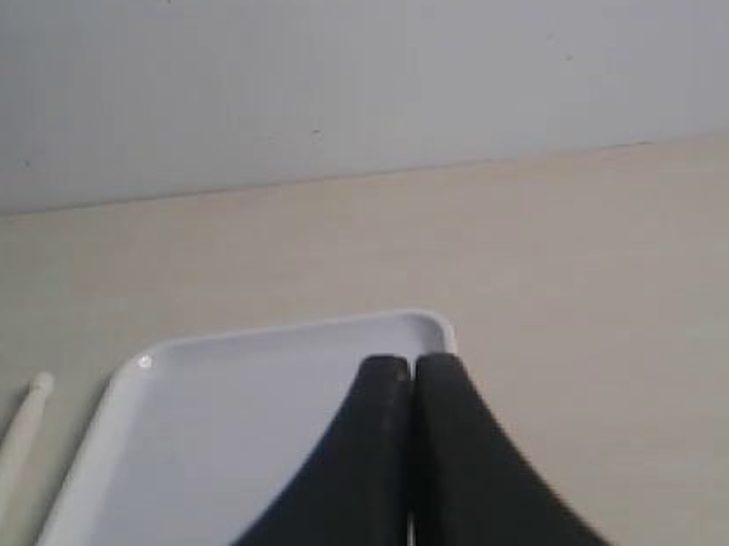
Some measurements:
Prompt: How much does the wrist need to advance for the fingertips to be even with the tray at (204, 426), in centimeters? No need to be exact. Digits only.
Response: 27

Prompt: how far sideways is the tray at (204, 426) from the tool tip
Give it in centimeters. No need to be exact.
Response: left: 10

